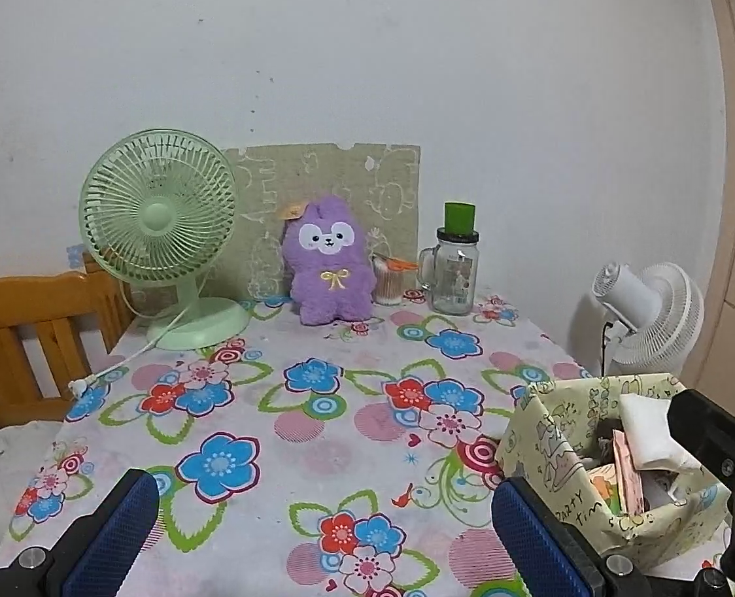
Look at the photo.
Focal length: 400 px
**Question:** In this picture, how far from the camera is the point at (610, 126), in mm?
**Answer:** Roughly 769mm

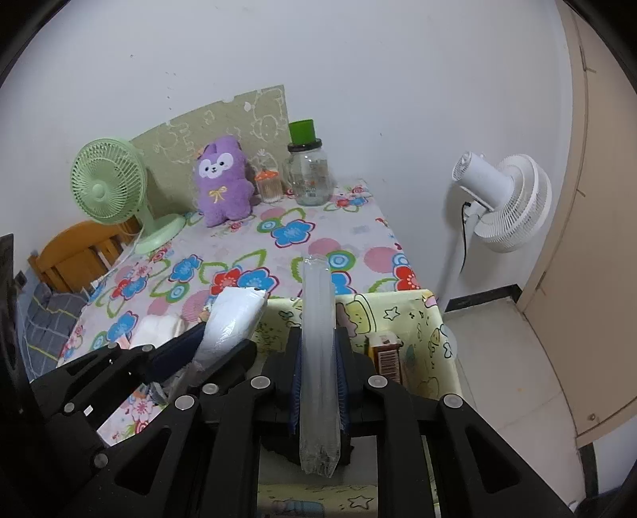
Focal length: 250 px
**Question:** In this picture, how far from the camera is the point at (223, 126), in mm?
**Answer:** Roughly 509mm

